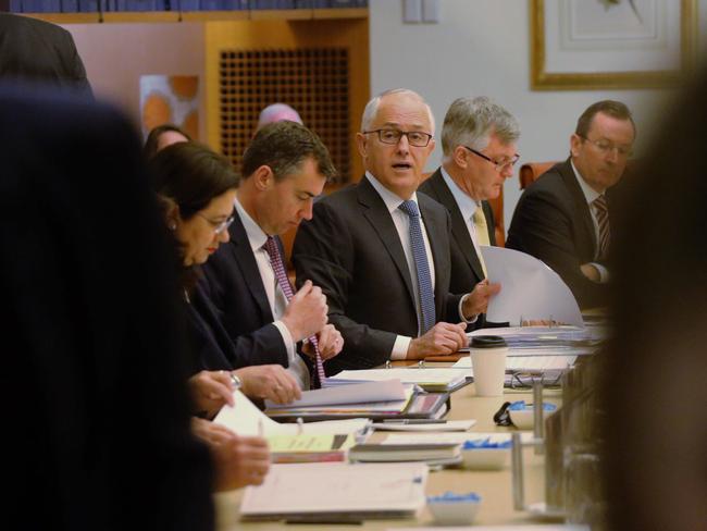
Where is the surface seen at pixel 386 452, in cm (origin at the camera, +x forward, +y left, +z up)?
(436, -6, -33)

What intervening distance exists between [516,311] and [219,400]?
259cm

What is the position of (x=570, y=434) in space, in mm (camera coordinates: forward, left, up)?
(3225, -284, -222)

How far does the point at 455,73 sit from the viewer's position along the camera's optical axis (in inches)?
571

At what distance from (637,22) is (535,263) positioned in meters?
7.17

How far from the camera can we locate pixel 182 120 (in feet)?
56.4

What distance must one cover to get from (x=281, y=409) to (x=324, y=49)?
9.43 metres

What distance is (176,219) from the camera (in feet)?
19.4

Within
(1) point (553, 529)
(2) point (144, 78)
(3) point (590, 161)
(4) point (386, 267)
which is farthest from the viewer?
(2) point (144, 78)

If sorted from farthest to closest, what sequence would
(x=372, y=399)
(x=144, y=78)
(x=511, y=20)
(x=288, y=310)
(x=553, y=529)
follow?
(x=144, y=78), (x=511, y=20), (x=288, y=310), (x=372, y=399), (x=553, y=529)

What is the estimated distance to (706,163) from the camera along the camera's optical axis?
80cm

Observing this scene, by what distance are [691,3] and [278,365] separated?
27.5 ft

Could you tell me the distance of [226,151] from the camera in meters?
15.1

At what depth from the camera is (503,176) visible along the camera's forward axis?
10906mm

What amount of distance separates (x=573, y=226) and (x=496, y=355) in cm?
463

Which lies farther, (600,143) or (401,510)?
(600,143)

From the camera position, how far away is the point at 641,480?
84cm

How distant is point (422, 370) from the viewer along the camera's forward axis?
7.10 m

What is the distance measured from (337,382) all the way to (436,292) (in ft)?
8.45

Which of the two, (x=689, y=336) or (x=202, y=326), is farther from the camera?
(x=202, y=326)

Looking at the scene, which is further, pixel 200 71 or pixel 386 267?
pixel 200 71

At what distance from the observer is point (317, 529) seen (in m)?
3.47

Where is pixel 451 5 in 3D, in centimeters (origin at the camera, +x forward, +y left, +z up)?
(1453, -58, 153)
